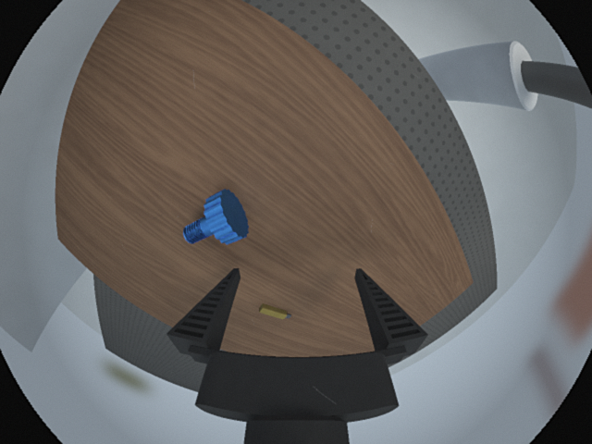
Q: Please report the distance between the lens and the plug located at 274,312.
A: The plug located at 274,312 sits about 21.6 cm away.
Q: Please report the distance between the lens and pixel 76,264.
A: Pixel 76,264 sits about 41.5 cm away.
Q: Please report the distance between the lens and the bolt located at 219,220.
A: The bolt located at 219,220 sits about 12.2 cm away.
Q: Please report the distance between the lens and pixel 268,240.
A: Pixel 268,240 sits about 17.5 cm away.
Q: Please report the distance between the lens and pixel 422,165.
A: Pixel 422,165 sits about 15.0 cm away.
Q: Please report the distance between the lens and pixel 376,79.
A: Pixel 376,79 sits about 11.5 cm away.
